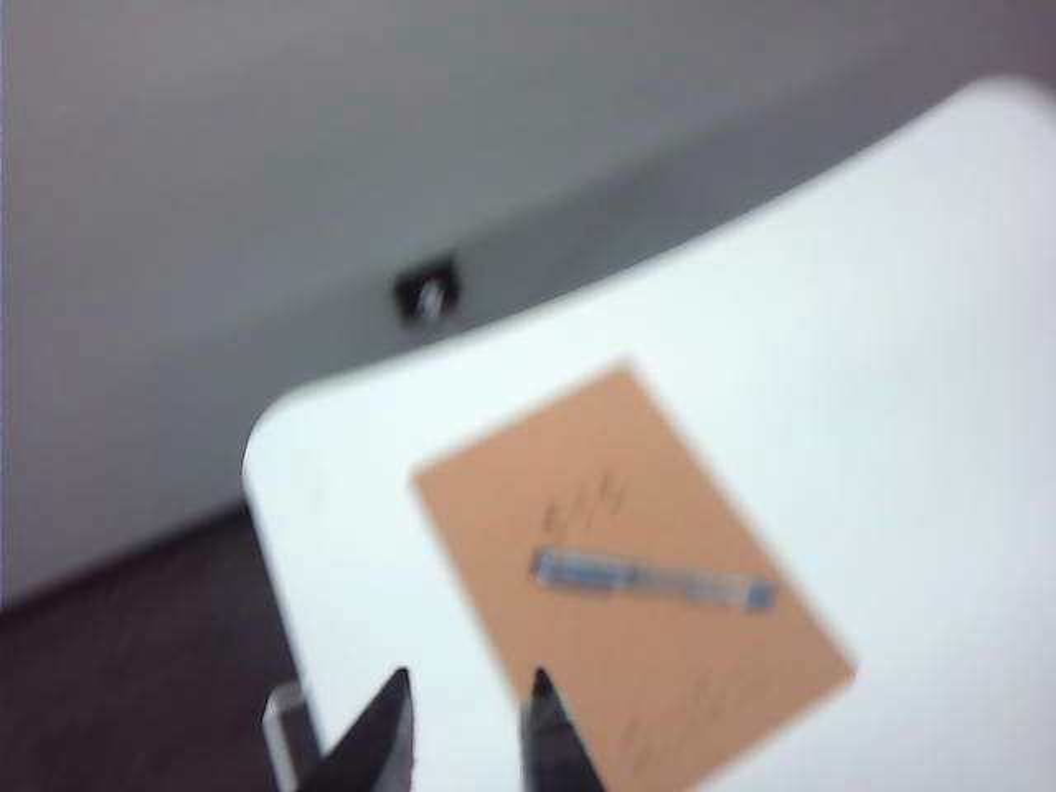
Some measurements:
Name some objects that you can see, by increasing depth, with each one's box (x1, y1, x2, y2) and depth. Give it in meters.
1. brown cardboard sheet: [414, 366, 851, 792], 0.432 m
2. blue pen: [531, 548, 777, 612], 0.477 m

